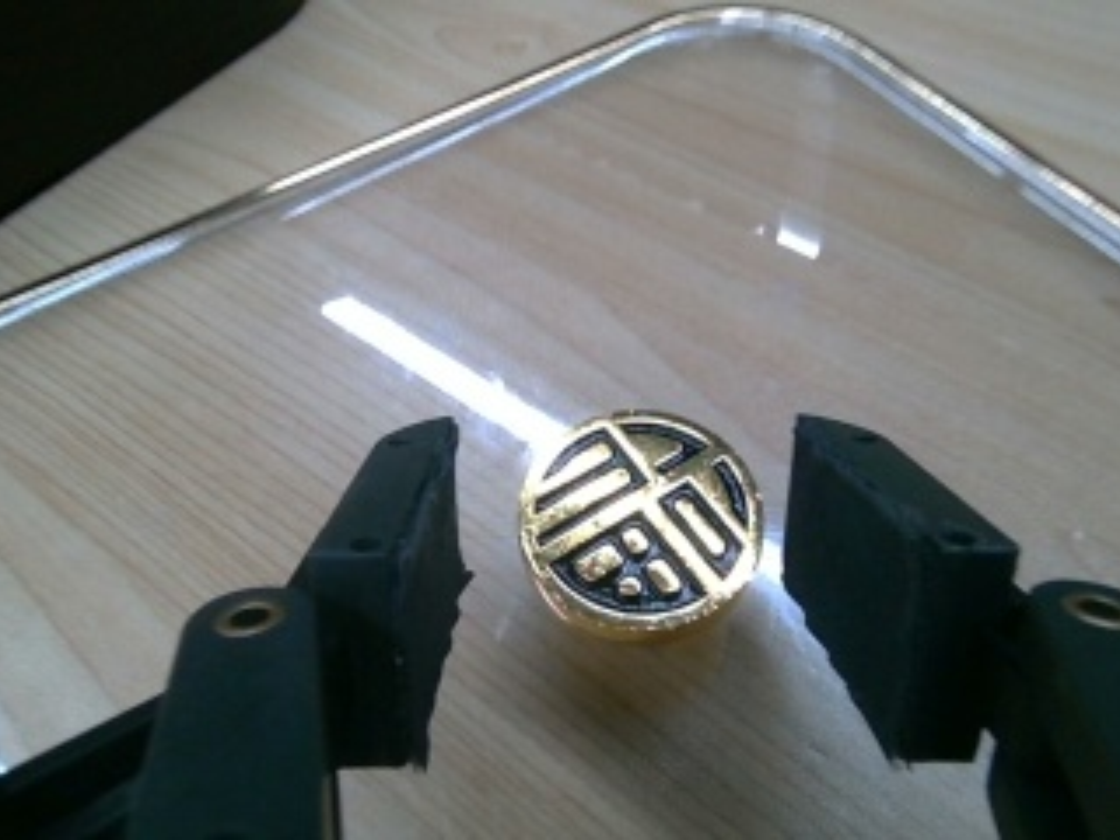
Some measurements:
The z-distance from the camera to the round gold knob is 4 in.
